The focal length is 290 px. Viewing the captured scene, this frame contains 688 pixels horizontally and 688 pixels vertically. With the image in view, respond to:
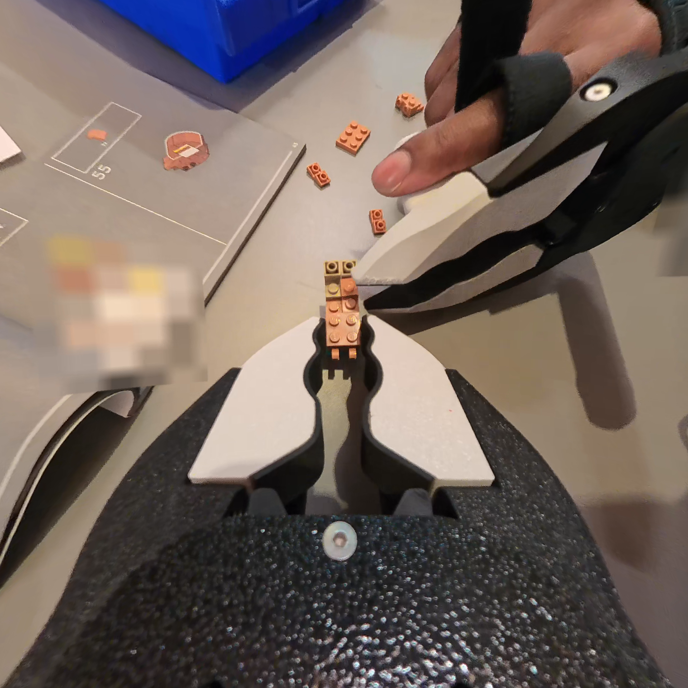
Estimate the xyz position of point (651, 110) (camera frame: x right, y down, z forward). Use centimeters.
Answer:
(9.4, -7.1, 8.8)

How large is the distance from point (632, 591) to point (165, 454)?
0.221 metres

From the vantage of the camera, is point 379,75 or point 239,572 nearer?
point 239,572

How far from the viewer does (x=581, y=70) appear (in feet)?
0.324

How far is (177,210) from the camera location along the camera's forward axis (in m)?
0.169

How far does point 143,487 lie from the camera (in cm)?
6.0

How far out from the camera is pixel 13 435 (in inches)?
3.88

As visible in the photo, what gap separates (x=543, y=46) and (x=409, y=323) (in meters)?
0.123

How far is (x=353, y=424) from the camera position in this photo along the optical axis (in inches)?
5.89

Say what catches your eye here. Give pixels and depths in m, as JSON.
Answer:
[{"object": "blue bin", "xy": [223, 29], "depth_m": 0.164}, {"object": "grey table", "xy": [465, 353], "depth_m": 0.169}, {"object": "open instruction booklet", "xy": [149, 193], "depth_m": 0.170}]

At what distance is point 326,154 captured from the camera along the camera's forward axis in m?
0.200

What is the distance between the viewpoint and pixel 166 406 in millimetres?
141

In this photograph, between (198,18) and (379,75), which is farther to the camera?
(379,75)

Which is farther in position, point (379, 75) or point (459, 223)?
point (379, 75)

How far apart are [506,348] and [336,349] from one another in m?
0.109

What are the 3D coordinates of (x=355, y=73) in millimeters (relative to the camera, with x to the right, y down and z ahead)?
(9, -213, 227)

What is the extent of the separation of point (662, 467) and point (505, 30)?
8.85 inches

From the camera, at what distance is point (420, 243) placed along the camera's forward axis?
107 mm
